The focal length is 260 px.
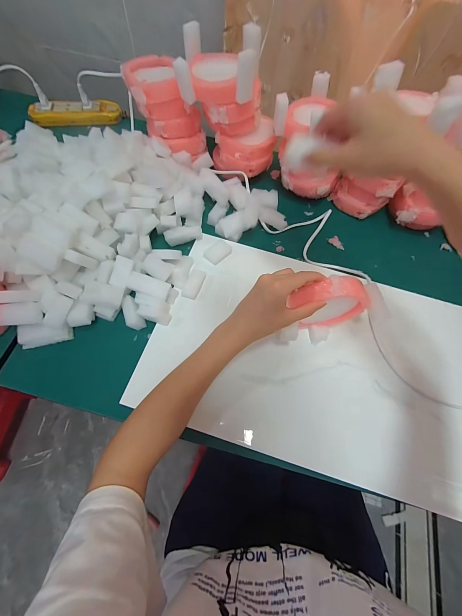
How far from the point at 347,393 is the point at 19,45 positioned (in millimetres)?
1090

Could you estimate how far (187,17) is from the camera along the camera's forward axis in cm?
55.2

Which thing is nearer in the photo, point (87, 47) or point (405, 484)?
point (405, 484)

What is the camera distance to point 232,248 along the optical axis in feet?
1.447

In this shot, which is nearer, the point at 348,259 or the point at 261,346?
the point at 261,346

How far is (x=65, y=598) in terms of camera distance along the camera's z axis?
7.02 inches

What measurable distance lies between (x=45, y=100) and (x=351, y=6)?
0.605 meters

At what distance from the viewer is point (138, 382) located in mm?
351

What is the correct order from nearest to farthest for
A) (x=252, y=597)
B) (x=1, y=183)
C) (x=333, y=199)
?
1. (x=252, y=597)
2. (x=1, y=183)
3. (x=333, y=199)

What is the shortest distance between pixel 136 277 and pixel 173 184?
180mm

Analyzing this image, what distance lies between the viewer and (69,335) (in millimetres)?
371

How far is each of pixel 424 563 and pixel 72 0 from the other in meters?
1.861

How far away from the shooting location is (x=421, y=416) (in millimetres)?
350

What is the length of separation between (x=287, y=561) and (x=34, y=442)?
1126mm

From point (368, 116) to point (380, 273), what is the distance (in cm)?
30.4

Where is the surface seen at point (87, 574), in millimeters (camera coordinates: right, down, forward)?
(-106, 197, 193)

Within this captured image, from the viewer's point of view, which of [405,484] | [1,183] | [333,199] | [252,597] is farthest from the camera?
[333,199]

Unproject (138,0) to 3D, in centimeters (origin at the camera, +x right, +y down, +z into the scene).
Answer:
(-18.9, -62.6, 53.0)

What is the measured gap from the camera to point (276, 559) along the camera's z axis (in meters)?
0.276

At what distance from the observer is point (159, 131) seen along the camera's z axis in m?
0.470

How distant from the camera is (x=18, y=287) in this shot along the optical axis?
1.239ft

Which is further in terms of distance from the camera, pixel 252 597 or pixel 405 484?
pixel 405 484

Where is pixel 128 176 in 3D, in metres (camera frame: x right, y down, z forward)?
(-0.165, -0.212, 0.418)
